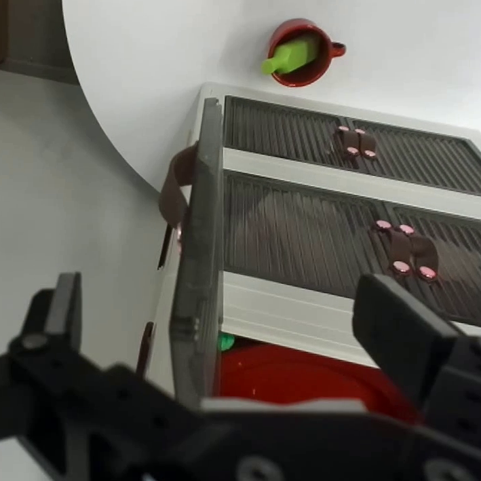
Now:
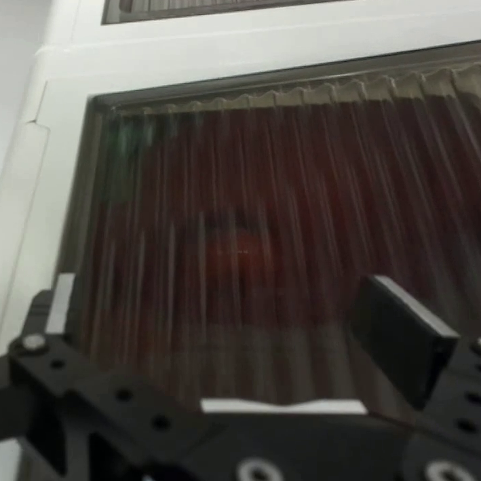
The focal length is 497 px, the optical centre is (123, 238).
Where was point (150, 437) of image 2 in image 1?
on the gripper
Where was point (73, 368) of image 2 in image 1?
on the gripper
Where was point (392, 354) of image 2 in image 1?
on the gripper
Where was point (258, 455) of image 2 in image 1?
on the gripper
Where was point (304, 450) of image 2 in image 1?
on the gripper
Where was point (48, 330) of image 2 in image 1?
on the gripper
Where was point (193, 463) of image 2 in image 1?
on the gripper
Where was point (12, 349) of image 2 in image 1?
on the gripper
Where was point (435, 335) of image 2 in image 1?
on the gripper
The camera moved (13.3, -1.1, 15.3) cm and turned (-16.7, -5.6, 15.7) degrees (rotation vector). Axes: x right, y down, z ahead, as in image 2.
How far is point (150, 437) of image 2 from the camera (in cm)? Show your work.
Same point in image 1: it moves with the camera, so can't triangulate
Depth by eye: about 8.2 cm
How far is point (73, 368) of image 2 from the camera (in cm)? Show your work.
Same point in image 1: it moves with the camera, so can't triangulate
Depth by eye: about 10.6 cm
